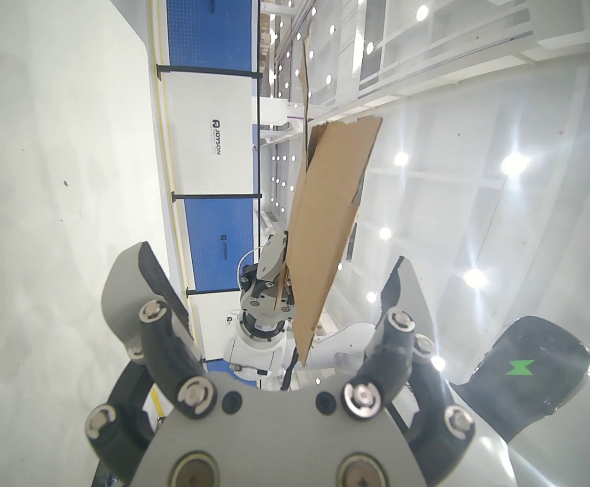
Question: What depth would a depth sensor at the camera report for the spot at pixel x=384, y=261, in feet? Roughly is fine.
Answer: 17 feet

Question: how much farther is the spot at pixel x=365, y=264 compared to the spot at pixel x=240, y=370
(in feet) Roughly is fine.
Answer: 17 feet

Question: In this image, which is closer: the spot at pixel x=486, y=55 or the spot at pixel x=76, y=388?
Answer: the spot at pixel x=76, y=388

